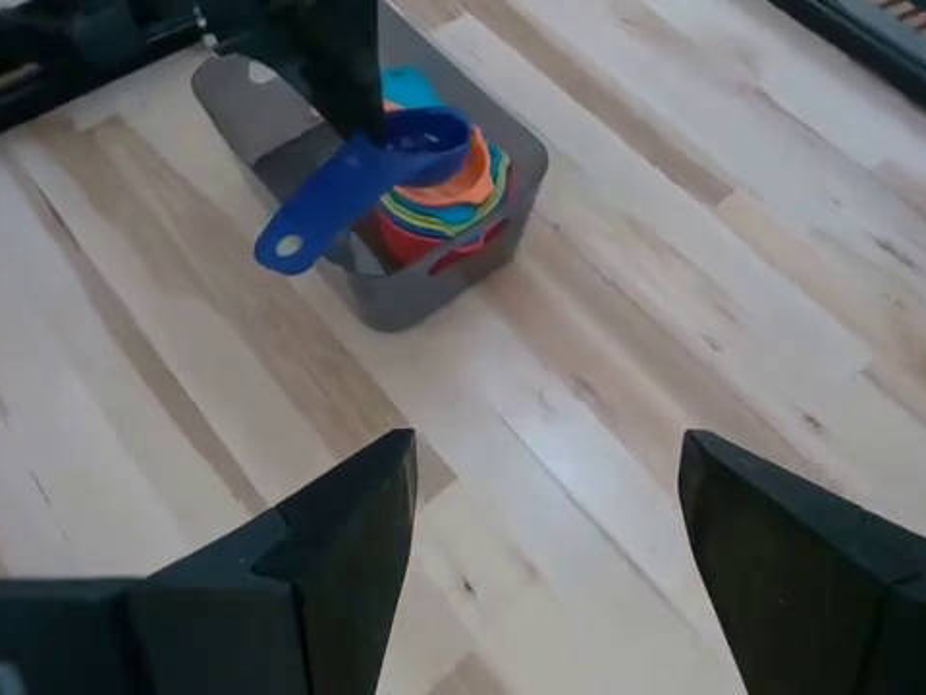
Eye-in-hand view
- How much up or down, in gripper terms, separates the jaws' aim from the dark blue measuring cup located at (359, 174)? Report lengths in centimeters.
- 2.9 cm up
- Left or right of the claw is the dark blue measuring cup located at (359, 174)?
- Left
- Check whether the end effector's approach axis comes within 4 cm of the basket located at (382, 290). (Y/N)
- N
